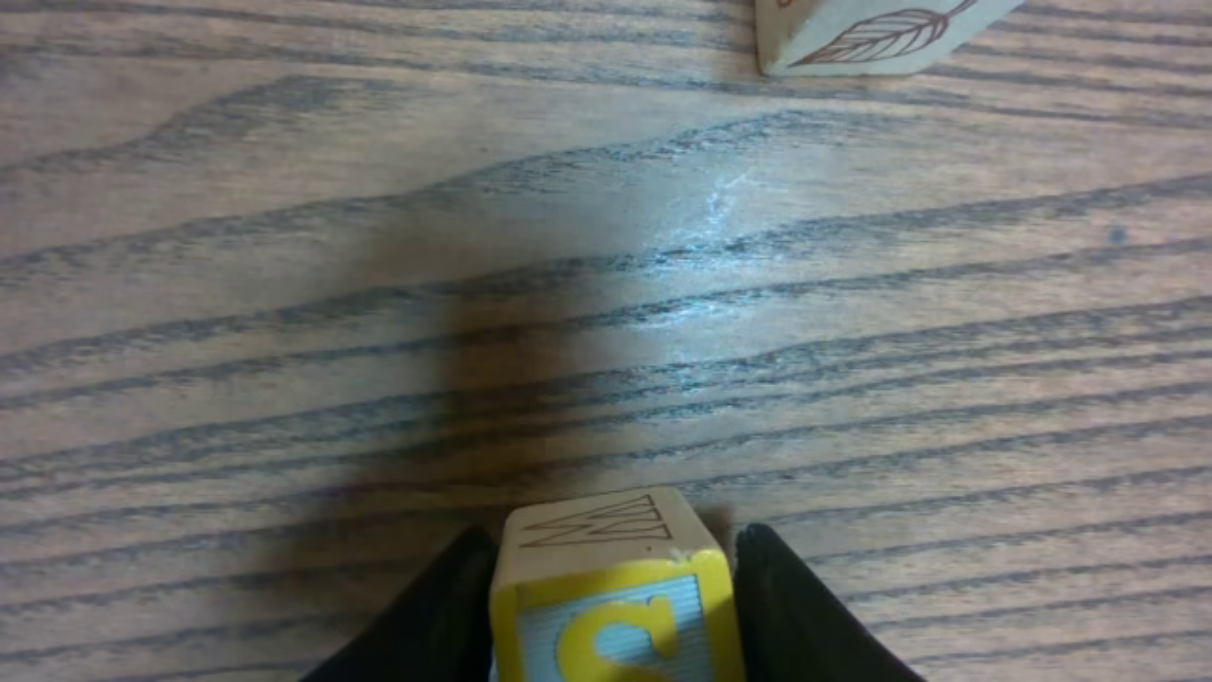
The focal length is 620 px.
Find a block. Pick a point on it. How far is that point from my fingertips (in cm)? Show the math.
Where the fingertips would meet: at (602, 560), depth ≈ 9.5 cm
Block: at (612, 580), depth ≈ 7.5 cm
Ahead = object depth - fingertip depth = 7.5 - 9.5 = -2.0 cm
Right of the fingertips ≈ 0.1 cm
Down from the fingertips ≈ -0.4 cm
Total distance = √(ahead² + right² + down²) = √((-2.0)² + 0.1² + (-0.4)²) = 2.0 cm
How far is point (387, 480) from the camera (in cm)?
10.0
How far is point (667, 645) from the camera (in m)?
0.08
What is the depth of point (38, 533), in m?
0.10
